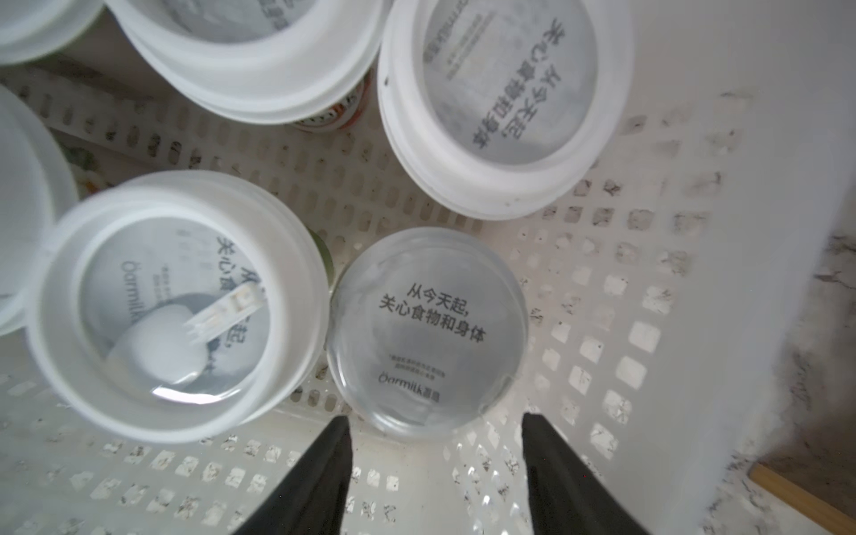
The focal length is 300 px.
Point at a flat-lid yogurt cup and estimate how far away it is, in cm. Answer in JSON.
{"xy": [428, 333], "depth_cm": 10.5}
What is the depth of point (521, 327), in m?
0.11
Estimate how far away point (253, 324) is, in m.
0.09
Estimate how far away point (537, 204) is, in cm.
7.9
